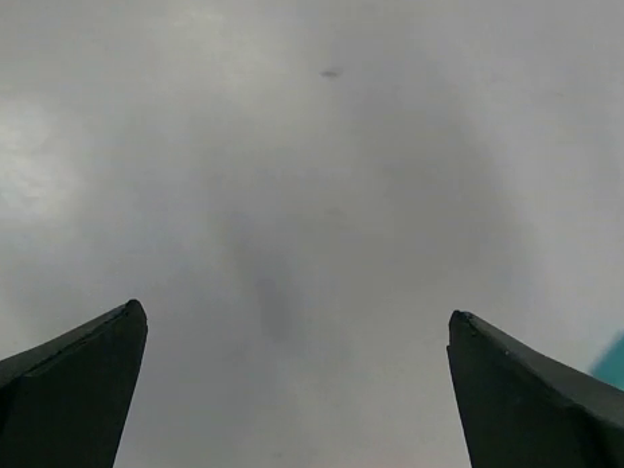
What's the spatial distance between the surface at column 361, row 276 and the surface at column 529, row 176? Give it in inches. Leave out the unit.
5.0
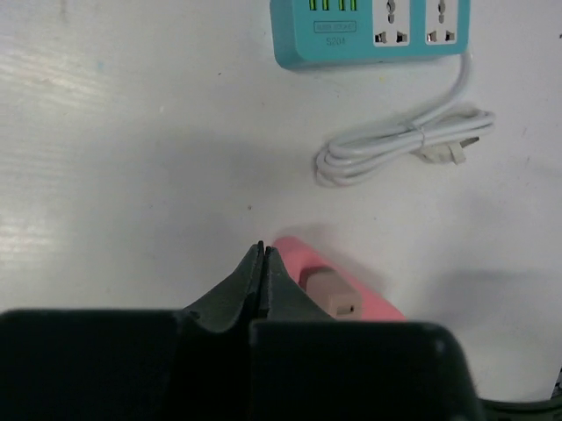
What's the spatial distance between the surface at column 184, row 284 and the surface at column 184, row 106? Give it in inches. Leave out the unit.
4.9
